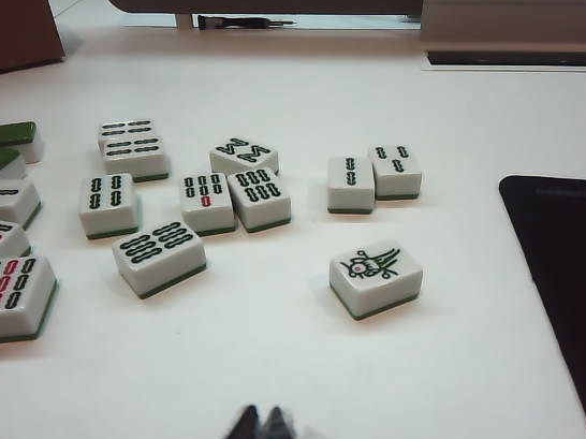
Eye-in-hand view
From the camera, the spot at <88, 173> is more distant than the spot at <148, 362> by 15.1 cm.
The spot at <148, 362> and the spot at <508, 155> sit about 32.7 cm from each other.
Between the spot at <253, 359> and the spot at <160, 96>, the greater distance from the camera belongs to the spot at <160, 96>.
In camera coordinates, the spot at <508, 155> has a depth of 40.9 cm.
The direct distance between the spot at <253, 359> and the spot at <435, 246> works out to 14.2 cm.
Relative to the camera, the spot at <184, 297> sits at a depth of 28.3 cm.
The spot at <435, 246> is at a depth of 31.5 cm.
